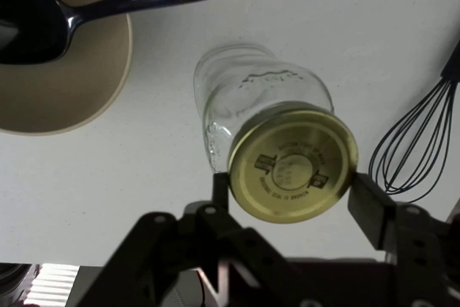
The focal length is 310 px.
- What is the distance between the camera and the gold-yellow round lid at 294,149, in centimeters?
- Estimated at 15.6 cm.
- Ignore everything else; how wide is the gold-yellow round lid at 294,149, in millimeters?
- Looks like 66 mm.
